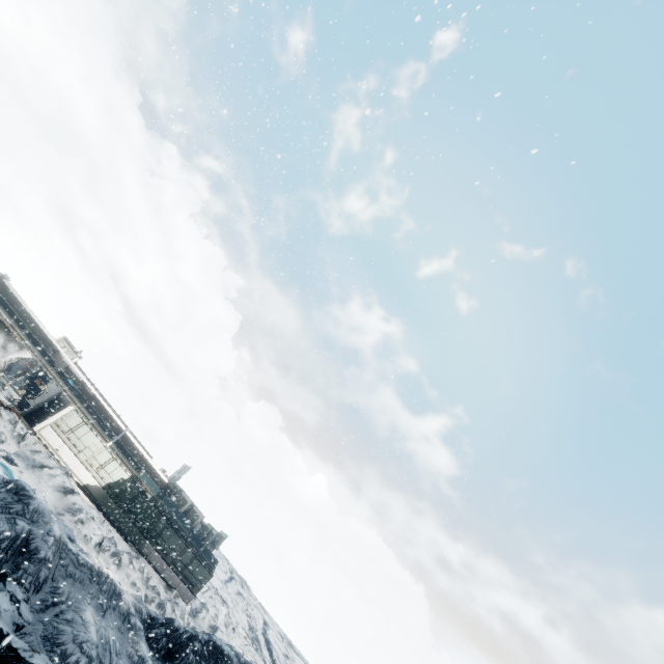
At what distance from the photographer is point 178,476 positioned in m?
34.0

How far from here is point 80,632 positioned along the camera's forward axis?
10.5 meters

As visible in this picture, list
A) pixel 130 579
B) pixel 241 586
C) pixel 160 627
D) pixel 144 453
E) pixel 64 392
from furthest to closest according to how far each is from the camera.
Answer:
pixel 241 586 → pixel 144 453 → pixel 64 392 → pixel 130 579 → pixel 160 627

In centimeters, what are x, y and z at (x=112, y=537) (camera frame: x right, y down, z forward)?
(-1513, 1420, 2289)

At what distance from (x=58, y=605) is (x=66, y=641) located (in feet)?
5.24

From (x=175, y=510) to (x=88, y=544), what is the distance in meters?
8.49

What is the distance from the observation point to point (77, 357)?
31172mm

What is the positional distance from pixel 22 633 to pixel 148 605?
16.3 m

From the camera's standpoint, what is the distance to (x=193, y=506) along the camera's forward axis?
30484 mm

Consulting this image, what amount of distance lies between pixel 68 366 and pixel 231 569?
43363 millimetres

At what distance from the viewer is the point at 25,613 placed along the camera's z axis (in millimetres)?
9906

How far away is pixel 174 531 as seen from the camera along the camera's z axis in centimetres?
2766

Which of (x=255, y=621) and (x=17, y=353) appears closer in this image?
(x=17, y=353)

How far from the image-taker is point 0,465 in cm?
1834

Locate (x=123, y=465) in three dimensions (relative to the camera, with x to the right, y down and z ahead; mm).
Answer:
(-16907, 10836, 26984)

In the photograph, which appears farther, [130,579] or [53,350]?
[53,350]

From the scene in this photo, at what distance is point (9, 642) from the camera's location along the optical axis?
7.07 m

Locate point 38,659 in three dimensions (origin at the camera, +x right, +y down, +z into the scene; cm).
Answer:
(-635, 709, 719)

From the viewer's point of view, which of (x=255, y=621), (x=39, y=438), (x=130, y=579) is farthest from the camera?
(x=255, y=621)

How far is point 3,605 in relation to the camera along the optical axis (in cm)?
943

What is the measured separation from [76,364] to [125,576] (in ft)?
64.5

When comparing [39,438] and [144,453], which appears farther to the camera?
[144,453]

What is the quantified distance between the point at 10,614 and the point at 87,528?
13.5 meters
